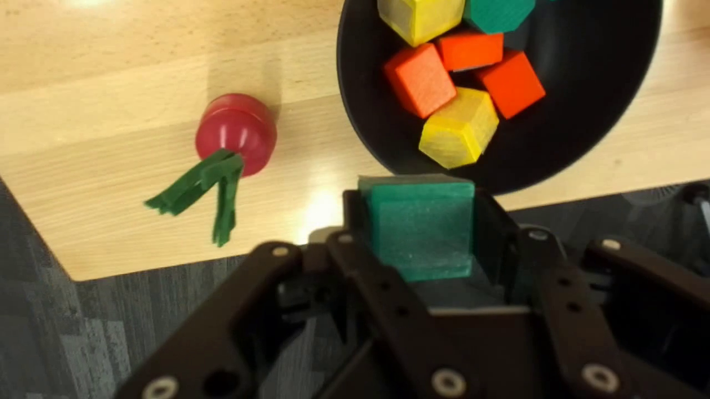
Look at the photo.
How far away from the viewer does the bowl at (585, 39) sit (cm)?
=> around 25.3 cm
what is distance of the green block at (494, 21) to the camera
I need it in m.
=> around 0.231 m
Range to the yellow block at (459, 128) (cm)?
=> around 23.9 cm
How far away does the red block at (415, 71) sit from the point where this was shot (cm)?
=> around 24.2 cm
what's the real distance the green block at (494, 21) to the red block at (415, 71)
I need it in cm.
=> around 5.1 cm
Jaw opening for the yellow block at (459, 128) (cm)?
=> around 3.8 cm
